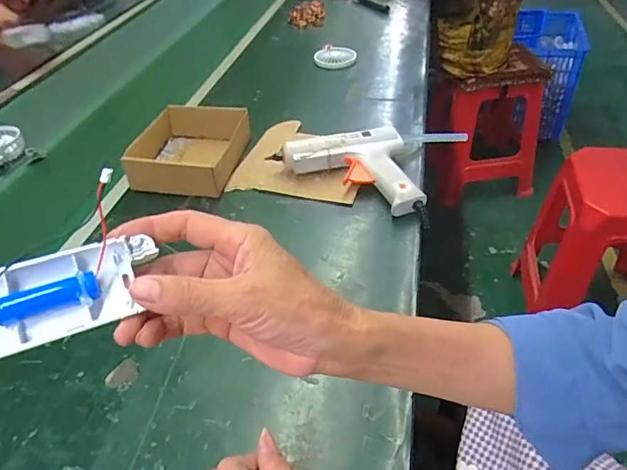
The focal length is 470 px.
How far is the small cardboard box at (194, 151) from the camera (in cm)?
70.6
